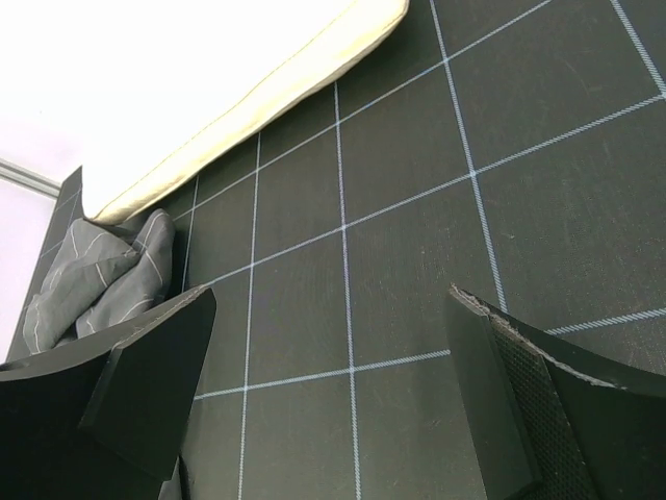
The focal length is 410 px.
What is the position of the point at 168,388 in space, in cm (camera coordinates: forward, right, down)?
(10.6, -4.4, 3.6)

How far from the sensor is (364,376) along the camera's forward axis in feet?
0.857

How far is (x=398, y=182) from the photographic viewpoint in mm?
299

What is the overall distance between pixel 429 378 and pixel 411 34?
279mm

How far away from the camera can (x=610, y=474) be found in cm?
6.3

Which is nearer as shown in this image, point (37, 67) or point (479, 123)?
point (479, 123)

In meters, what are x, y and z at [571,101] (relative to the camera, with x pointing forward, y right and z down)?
(0.237, 0.140, -0.087)

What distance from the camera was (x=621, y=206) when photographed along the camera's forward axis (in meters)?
0.203

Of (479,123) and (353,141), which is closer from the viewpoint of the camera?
(479,123)

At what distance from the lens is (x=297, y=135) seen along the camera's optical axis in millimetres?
398

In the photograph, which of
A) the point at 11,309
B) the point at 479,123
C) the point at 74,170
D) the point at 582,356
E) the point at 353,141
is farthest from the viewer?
the point at 74,170

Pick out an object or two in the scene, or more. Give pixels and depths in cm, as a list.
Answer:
- cream-white rectangular soft pillow (209,63): 39.2 cm

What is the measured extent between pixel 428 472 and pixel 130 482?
17.3cm

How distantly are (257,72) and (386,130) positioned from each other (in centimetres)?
12.8

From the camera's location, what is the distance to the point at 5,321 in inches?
29.90

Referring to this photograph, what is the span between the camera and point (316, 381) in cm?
28.3

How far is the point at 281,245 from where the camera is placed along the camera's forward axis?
14.00 inches

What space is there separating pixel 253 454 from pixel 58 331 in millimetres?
272
